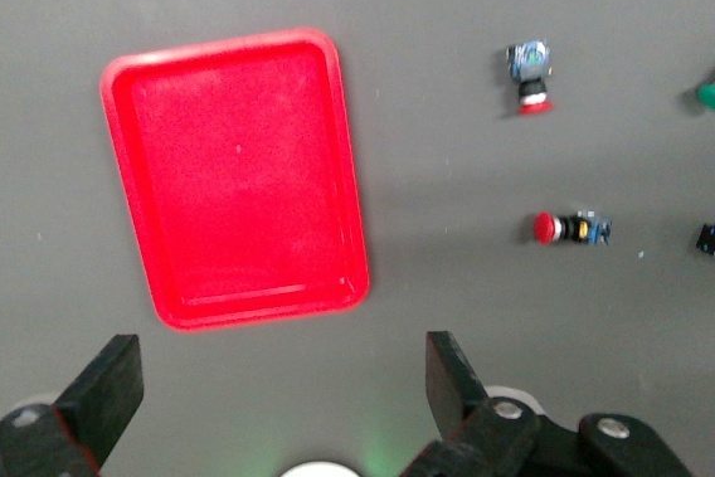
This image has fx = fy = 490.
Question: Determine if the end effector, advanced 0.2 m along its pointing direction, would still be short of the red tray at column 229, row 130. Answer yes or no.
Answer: yes

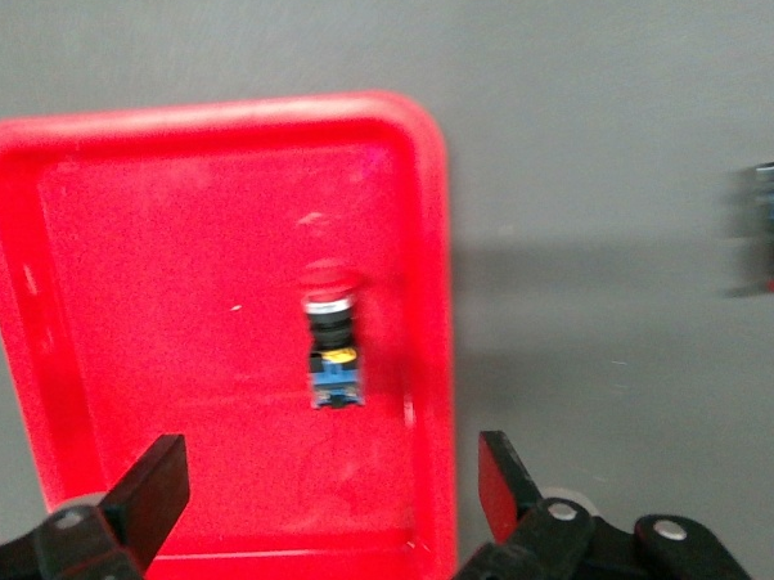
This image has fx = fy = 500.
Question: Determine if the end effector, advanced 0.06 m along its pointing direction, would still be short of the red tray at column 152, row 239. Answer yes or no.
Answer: yes

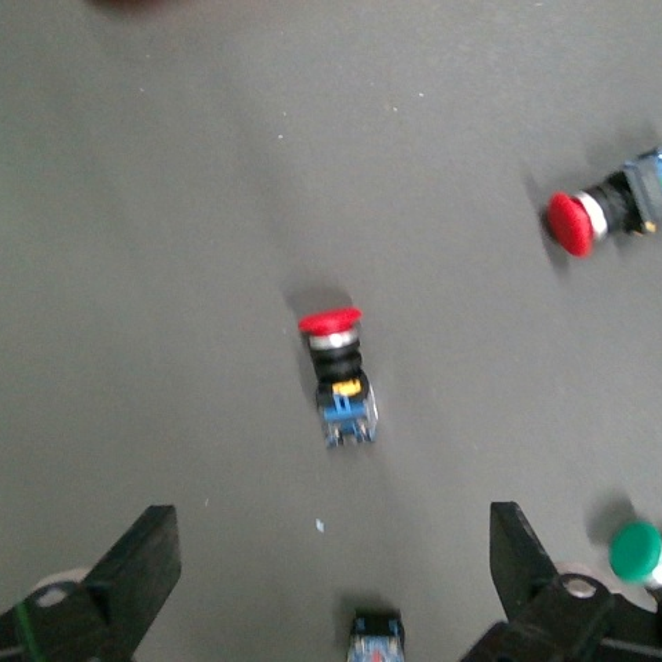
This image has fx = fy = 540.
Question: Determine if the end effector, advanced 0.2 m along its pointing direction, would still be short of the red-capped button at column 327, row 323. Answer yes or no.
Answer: no

